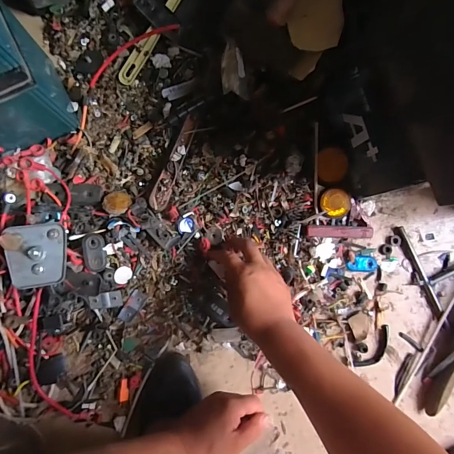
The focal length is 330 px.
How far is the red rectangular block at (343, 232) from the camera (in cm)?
50.9
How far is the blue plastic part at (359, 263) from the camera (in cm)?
52.1
